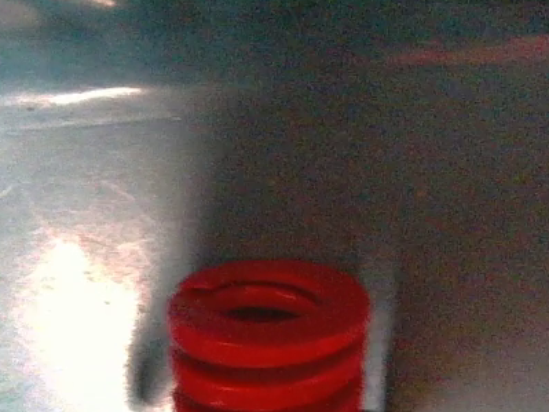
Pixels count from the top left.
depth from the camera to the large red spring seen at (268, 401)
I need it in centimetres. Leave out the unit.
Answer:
7.1
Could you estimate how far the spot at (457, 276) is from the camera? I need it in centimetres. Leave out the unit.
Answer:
9.2
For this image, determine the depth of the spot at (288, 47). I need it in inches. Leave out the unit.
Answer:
3.3
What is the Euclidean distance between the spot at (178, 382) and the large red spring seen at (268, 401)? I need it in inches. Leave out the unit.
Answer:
0.6
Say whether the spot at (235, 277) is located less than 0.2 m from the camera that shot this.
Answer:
Yes.
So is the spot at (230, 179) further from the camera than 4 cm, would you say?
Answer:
Yes.
